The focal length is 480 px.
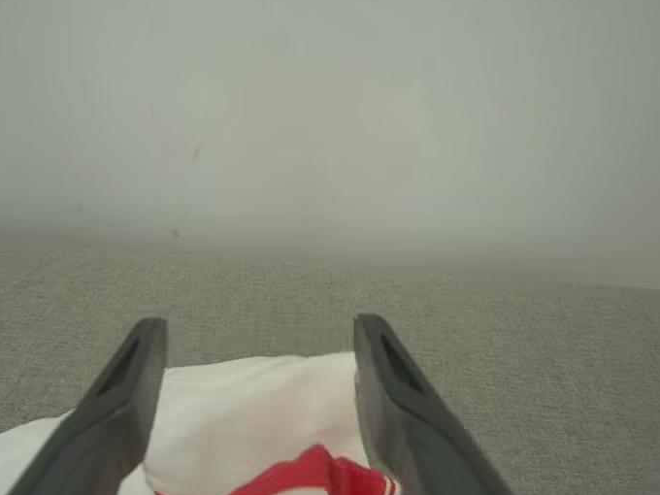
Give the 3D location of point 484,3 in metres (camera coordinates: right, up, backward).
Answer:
(0.101, 0.160, -0.334)

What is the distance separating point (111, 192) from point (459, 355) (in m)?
0.300

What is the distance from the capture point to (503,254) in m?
0.485

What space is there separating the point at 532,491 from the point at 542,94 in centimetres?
28.0

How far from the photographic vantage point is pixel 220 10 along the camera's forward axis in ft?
1.027

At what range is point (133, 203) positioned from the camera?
398mm

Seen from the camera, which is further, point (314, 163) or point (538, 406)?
point (314, 163)

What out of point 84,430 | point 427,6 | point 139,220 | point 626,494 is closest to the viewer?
point 84,430

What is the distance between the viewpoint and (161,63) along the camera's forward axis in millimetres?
329

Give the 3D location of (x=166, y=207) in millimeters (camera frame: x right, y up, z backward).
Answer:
(-141, 35, -403)

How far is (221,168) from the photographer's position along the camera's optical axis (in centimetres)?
38.7

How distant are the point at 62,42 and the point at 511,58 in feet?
1.022

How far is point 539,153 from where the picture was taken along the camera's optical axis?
41.5 centimetres

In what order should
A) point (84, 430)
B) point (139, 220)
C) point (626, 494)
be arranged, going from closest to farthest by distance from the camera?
point (84, 430) < point (626, 494) < point (139, 220)

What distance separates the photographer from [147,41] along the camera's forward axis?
1.045 feet

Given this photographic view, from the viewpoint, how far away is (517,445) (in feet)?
0.858

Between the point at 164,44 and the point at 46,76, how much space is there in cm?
8.9

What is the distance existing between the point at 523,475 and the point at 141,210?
0.340m

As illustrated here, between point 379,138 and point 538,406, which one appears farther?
point 379,138

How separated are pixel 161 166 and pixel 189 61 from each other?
8.8 cm

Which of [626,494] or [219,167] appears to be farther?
[219,167]

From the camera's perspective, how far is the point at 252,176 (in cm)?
39.5

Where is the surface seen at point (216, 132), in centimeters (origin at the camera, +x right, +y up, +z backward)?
(-8.7, 8.8, -36.7)
